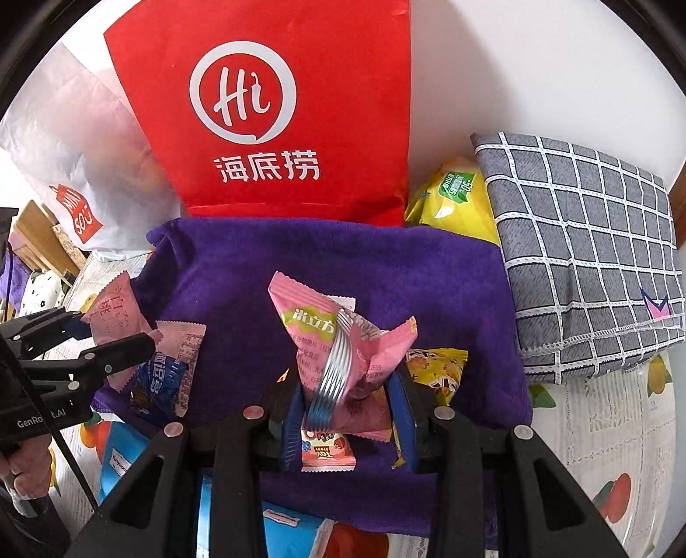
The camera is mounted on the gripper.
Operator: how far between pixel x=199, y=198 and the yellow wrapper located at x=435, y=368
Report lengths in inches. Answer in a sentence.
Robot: It comes to 10 inches.
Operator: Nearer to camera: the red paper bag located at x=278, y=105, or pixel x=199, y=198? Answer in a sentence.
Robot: It's the red paper bag located at x=278, y=105.
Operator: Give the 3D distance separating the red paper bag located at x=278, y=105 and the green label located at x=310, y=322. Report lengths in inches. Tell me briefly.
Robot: Somewhere around 6 inches.
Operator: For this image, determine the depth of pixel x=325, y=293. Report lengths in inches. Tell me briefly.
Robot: Close to 9 inches.
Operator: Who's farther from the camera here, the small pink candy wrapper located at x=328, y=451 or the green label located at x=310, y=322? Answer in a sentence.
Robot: My answer is the small pink candy wrapper.
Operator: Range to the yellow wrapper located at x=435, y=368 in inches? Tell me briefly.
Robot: Depth: 5 inches.
